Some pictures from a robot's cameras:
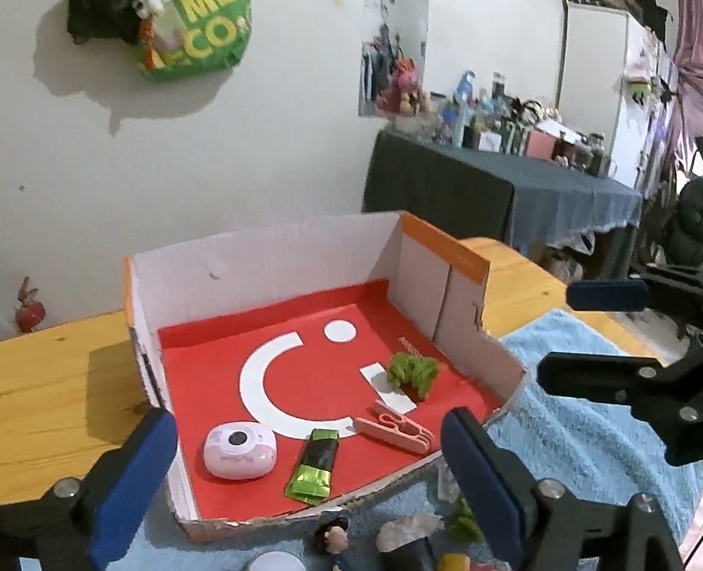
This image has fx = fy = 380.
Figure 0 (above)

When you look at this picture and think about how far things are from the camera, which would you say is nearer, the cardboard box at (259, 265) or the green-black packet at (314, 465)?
the green-black packet
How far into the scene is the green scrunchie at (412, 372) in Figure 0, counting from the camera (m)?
0.309 m
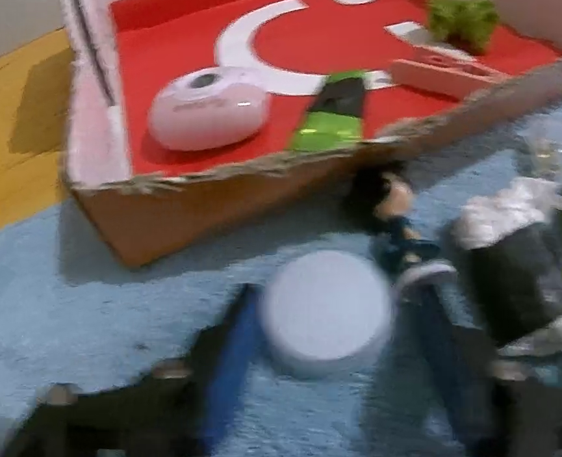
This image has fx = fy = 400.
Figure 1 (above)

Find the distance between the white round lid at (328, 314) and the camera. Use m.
0.112 m
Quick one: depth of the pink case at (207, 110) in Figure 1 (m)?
0.149 m
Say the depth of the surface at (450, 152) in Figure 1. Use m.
0.161 m
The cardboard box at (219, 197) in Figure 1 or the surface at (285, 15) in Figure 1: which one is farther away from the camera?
the surface at (285, 15) in Figure 1
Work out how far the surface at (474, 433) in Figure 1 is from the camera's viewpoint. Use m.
0.063 m
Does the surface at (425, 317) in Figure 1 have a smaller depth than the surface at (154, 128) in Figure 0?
yep
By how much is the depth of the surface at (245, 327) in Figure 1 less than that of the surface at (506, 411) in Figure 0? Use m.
0.165 m
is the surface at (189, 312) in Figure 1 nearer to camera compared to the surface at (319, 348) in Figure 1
nope
